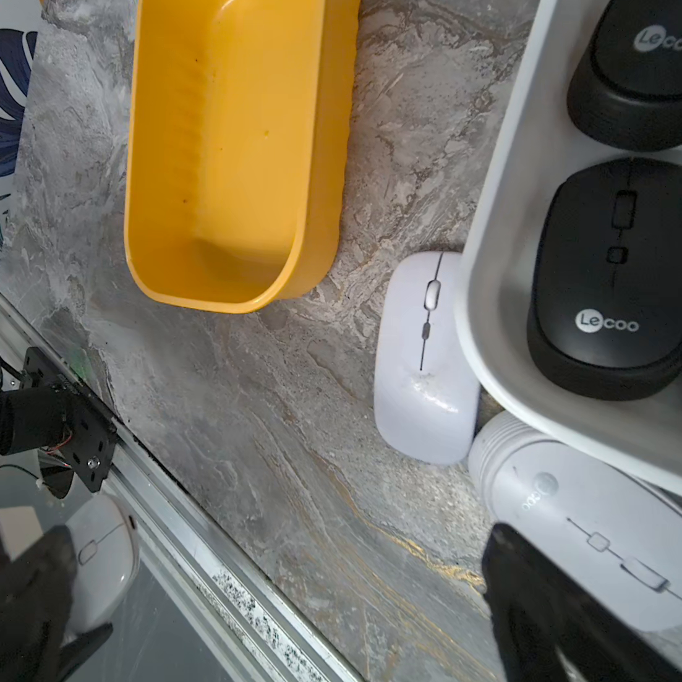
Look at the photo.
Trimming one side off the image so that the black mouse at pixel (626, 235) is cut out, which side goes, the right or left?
Right.
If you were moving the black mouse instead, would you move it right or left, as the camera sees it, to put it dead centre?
Left.
